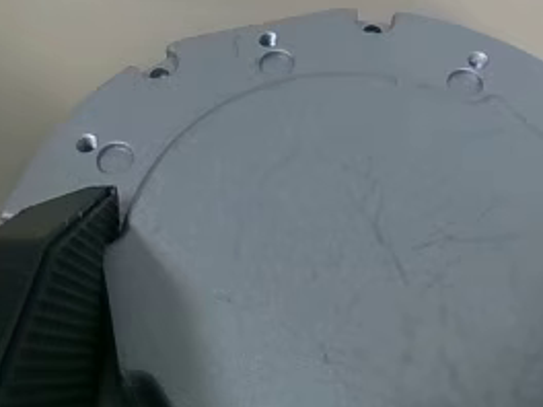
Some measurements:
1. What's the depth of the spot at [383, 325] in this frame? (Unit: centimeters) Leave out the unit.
8.6
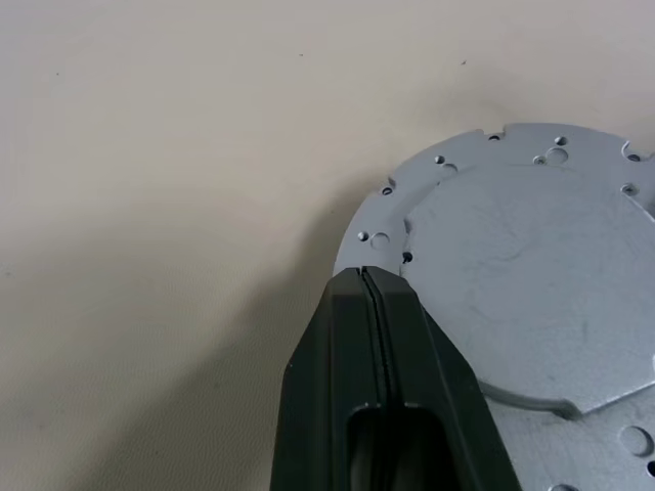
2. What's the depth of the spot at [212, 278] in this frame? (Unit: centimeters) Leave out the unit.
12.7
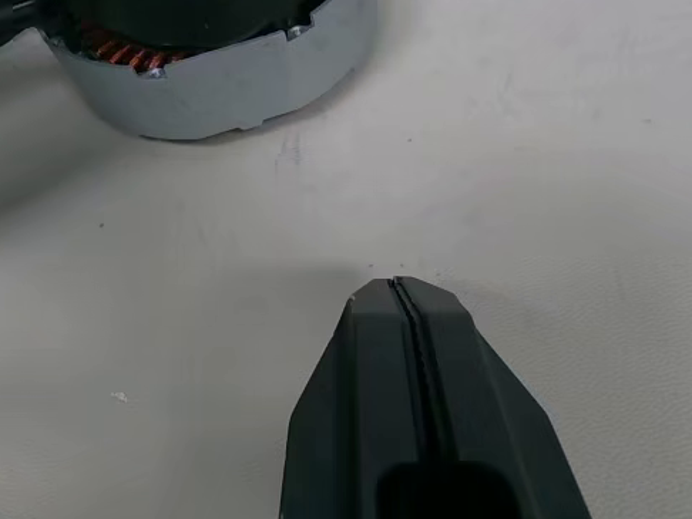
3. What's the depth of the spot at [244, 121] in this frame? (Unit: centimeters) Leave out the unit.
14.0
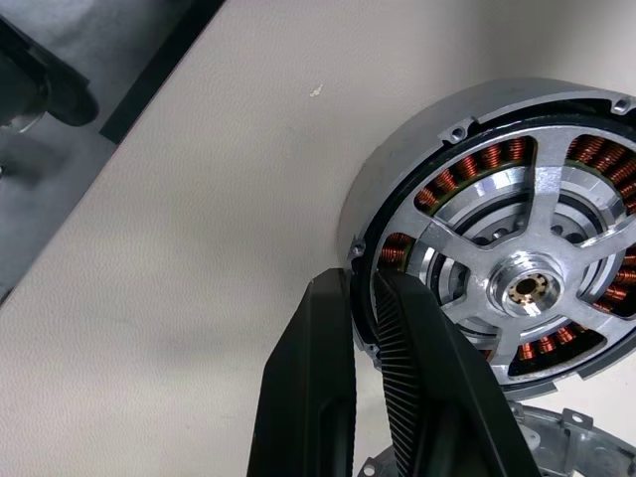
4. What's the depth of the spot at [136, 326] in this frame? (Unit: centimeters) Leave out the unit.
11.9
